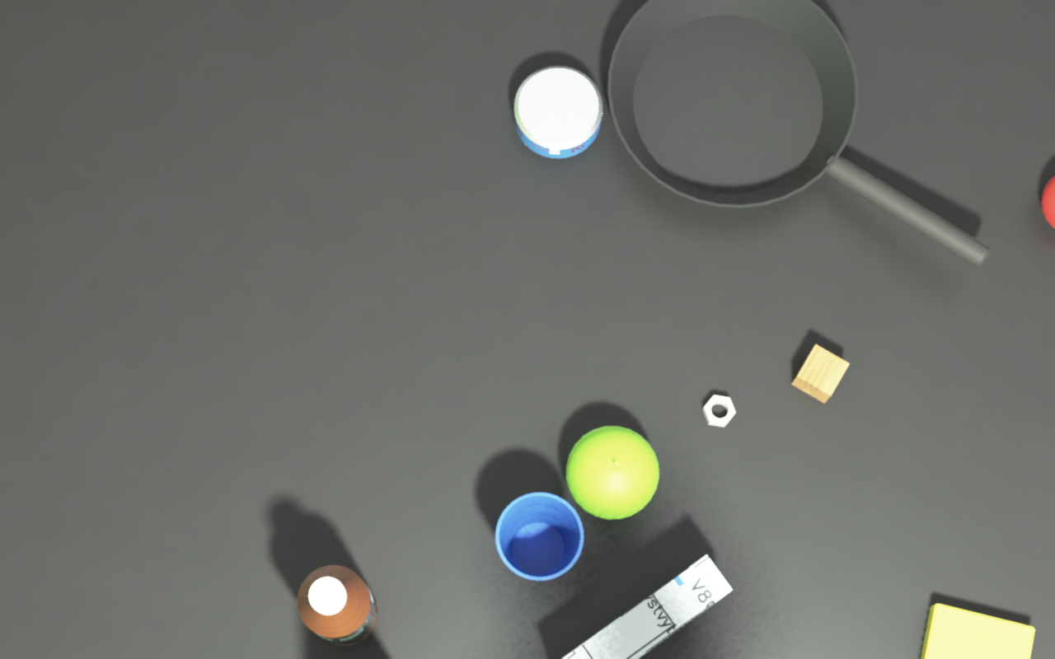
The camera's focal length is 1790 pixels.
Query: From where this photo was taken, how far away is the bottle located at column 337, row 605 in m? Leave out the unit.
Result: 1.47
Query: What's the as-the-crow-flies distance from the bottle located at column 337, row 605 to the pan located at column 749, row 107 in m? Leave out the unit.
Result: 0.64
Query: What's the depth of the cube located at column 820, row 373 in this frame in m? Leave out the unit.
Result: 1.65
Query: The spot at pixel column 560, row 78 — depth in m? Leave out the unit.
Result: 1.72
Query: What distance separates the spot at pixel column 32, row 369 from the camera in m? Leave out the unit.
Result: 1.68
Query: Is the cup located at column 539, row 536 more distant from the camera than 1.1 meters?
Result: Yes.
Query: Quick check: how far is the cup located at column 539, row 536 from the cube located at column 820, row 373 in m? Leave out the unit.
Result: 0.30
